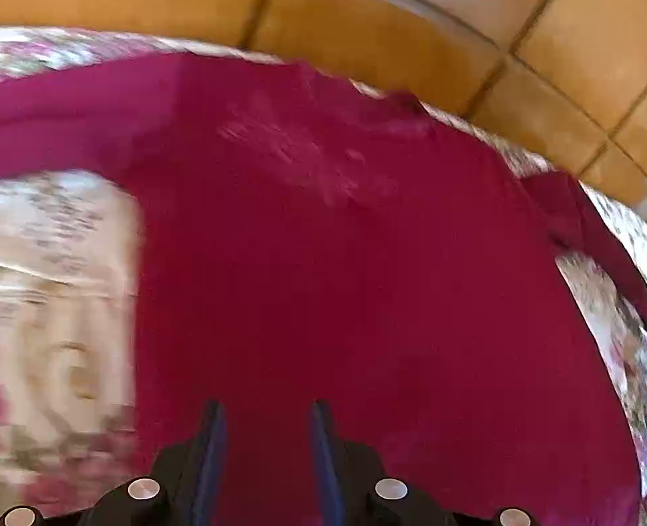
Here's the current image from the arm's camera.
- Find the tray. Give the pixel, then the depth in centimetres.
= can't see any tray
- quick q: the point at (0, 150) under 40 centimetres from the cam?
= yep
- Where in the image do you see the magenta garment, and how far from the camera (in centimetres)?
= (337, 279), 24.1 centimetres
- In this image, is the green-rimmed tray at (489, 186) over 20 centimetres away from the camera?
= no green-rimmed tray in this image
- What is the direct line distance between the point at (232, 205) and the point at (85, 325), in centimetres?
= 11.2
